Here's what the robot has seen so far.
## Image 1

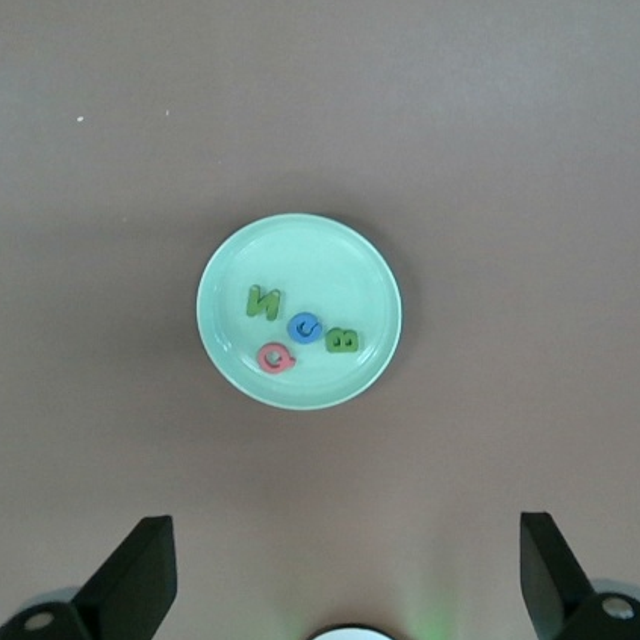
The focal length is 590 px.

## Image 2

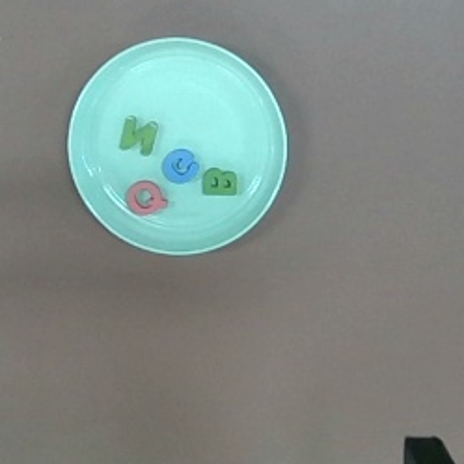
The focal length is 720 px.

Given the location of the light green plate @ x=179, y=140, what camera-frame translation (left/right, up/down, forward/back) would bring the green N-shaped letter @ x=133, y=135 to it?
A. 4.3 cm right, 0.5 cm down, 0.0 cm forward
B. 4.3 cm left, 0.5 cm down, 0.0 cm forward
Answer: A
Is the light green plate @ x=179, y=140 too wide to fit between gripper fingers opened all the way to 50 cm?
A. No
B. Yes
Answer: A
